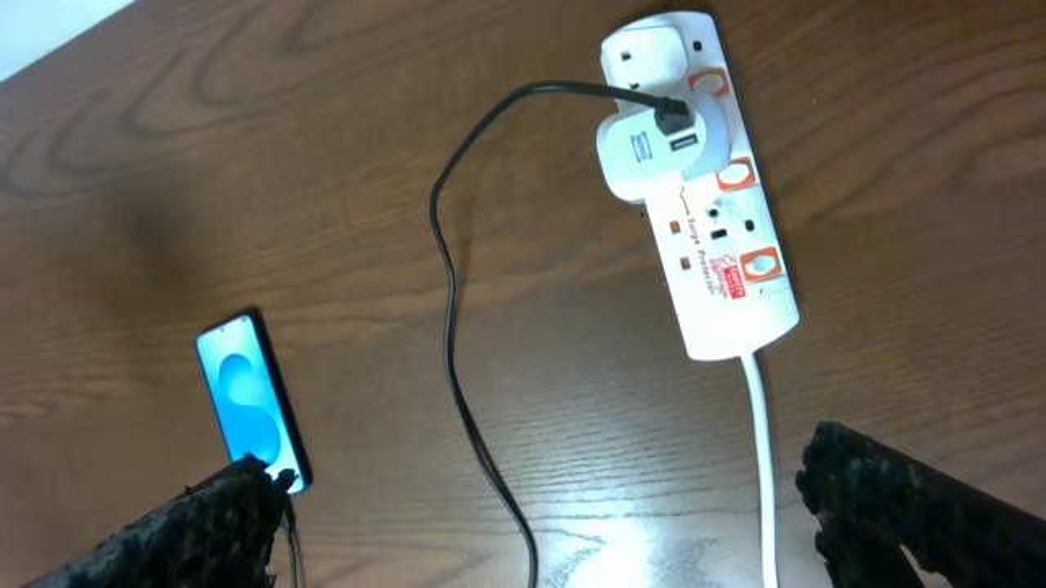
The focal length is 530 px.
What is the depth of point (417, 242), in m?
0.401
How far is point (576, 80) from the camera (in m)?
0.356
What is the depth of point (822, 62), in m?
0.308
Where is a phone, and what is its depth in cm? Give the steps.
Position in the image: (234, 348)
Edge pixels: (224, 320), (274, 476)
Apparent size = √((274 − 224)² + (476 − 320)²) = 164 px
Physical size ≈ 14.0 cm
Depth = focal length × physical size / apparent size = 530 × 14.0 / 164 = 45.2 cm
